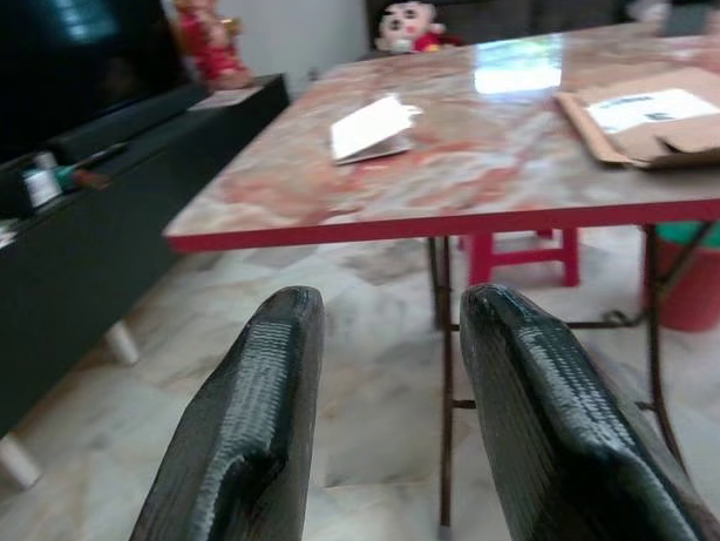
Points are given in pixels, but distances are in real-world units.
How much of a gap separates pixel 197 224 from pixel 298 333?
406 mm

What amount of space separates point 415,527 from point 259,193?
0.724 meters

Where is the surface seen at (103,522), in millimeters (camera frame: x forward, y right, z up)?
(994, -537, -529)

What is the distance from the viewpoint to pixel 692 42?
781 mm

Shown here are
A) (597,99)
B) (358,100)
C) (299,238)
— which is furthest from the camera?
(358,100)

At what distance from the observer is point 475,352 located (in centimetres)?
9.3

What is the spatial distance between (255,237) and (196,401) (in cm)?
36.5

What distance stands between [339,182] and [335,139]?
0.112m

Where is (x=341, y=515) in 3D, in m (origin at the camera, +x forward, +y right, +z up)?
(0.935, -0.036, -0.482)

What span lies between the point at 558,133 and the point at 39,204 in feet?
3.495

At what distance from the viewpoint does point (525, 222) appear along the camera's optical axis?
36.9 centimetres

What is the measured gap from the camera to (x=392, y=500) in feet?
3.107

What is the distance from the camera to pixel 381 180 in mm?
462

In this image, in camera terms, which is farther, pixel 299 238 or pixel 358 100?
pixel 358 100

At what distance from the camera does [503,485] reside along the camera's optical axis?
0.078m

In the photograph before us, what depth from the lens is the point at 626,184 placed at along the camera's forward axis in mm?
371

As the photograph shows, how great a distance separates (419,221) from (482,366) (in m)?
0.304

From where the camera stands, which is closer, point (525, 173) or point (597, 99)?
point (525, 173)

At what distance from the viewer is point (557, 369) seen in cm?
6.4

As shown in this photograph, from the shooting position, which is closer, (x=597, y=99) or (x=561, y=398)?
(x=561, y=398)

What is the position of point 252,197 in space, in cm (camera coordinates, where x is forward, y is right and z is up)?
(48.1, -10.9, 7.3)

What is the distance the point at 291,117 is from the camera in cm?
74.9

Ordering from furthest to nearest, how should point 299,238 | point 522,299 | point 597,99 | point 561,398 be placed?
point 597,99, point 299,238, point 522,299, point 561,398
